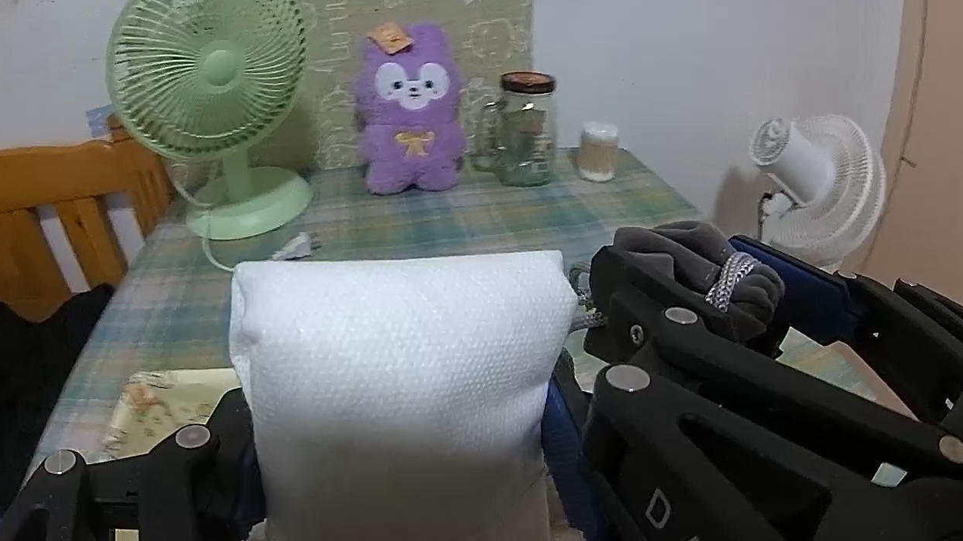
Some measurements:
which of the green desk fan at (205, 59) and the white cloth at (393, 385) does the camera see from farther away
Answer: the green desk fan
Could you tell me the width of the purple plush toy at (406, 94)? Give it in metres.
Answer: 0.128 metres
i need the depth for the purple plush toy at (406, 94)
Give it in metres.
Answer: 0.569 metres
